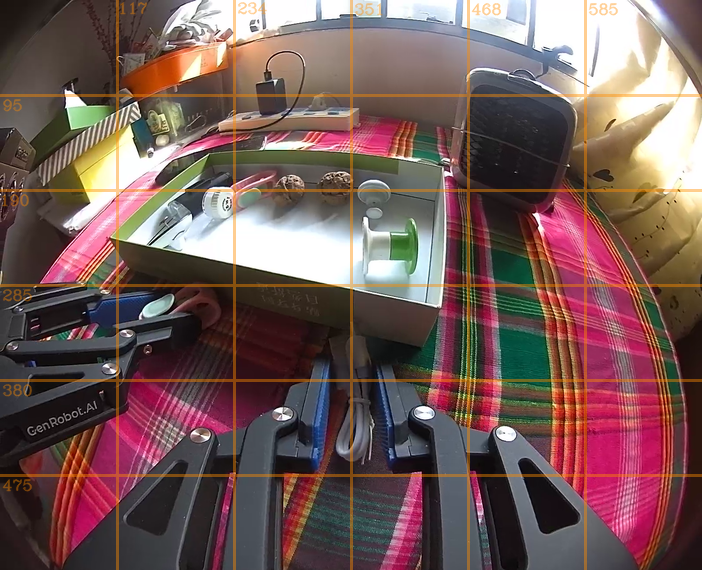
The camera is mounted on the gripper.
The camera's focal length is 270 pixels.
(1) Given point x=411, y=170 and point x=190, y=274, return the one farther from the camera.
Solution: Point x=411, y=170 sits farther back.
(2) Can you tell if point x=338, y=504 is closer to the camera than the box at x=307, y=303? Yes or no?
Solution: yes
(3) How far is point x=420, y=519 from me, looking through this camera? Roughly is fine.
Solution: It's roughly 3 in from the lens.
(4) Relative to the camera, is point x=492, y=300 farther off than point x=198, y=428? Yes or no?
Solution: yes
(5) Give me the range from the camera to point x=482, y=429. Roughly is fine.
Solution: It's roughly 4 in from the lens.
